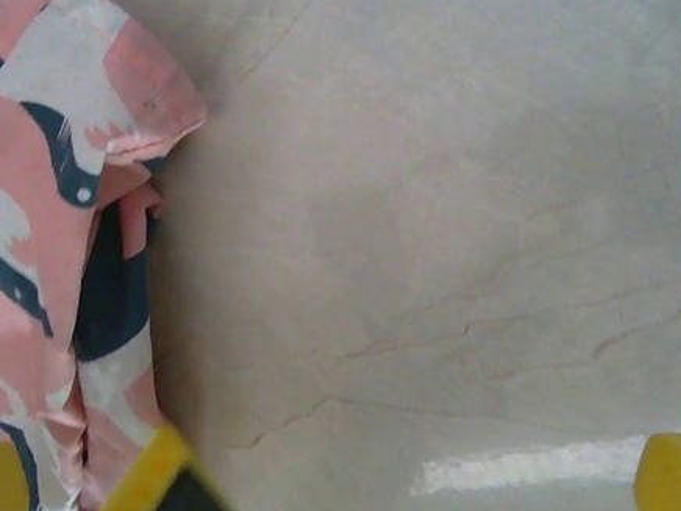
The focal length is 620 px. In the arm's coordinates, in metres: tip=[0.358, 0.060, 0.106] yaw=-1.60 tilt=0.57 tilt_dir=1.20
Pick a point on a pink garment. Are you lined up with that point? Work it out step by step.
Pink garment: pixel (0, 280)
Where the gripper would land: (500, 285)
Offset right in the image ≈ -0.170 m
Offset up in the image ≈ -0.014 m
Image right, in the arm's axes = (cos(yaw), sin(yaw)) = (cos(-1.60), sin(-1.60)) = (-0.029, -1.000)
Image up, in the arm's axes = (-sin(yaw), cos(yaw)) = (1.000, -0.029)
Move = offset right × image right + offset up × image up = -0.170 × (-0.029, -1.000) + (-0.014) × (1.000, -0.029) = (-0.009, 0.170) m
Goal = tip + move = (0.358, 0.060) + (-0.009, 0.170) = (0.349, 0.230) m
Distance to move = √((-0.009)² + 0.170²) = 0.170 m
Lined up (within 0.02 m)? 0.170 ≥ 0.02, so no
